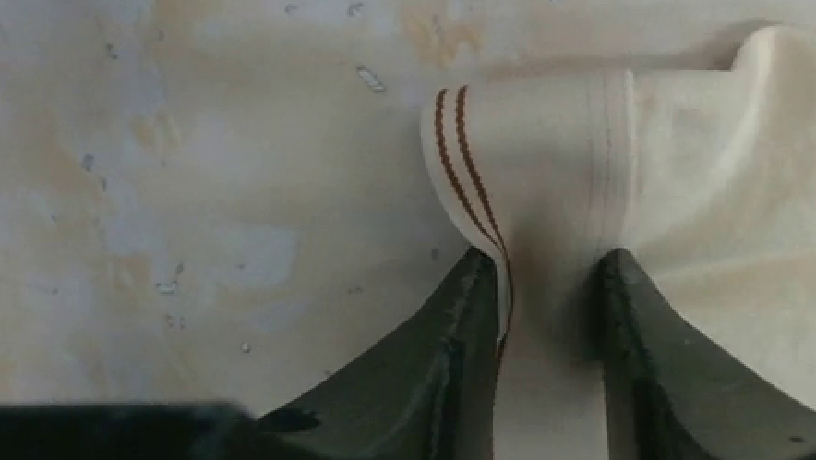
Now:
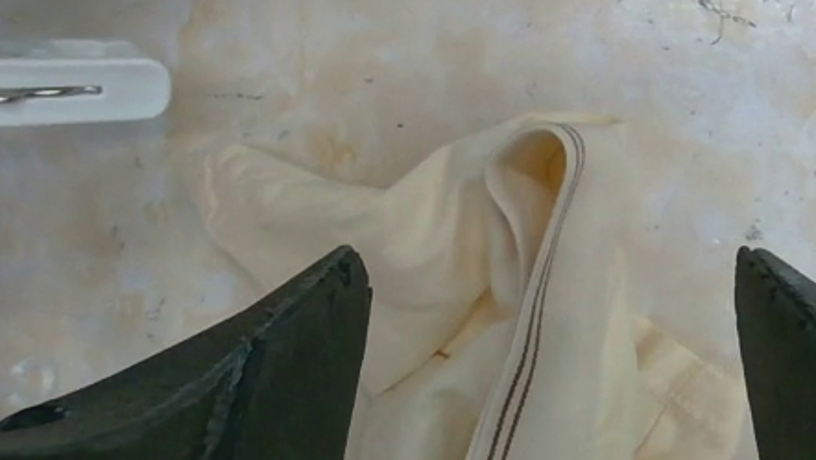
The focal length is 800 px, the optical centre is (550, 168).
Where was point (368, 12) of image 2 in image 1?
out of view
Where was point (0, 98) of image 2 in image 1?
moved
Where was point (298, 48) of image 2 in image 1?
out of view
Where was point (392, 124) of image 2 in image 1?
out of view
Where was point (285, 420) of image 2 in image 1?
on the gripper
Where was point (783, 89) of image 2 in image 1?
out of view
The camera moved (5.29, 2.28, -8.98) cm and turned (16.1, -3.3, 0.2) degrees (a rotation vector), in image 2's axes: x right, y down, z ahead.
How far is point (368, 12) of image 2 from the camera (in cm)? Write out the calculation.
In image 1: out of view, so can't triangulate
Depth: about 24.0 cm
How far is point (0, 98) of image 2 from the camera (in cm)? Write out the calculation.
In image 1: it moved, so can't triangulate
Depth: about 17.9 cm
